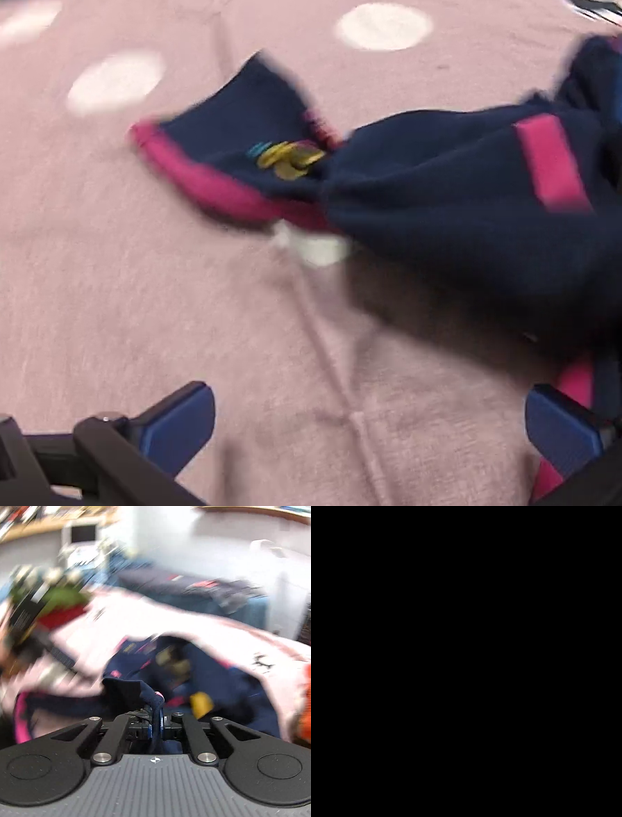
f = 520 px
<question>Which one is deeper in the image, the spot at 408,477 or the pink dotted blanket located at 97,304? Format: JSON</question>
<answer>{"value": "pink dotted blanket located at 97,304"}</answer>
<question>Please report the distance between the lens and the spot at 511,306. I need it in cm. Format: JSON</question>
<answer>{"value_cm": 16.6}</answer>
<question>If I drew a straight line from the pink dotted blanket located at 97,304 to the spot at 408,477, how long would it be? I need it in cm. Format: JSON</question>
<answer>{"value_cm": 14.7}</answer>
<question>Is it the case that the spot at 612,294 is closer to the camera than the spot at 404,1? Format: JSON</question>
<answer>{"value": true}</answer>
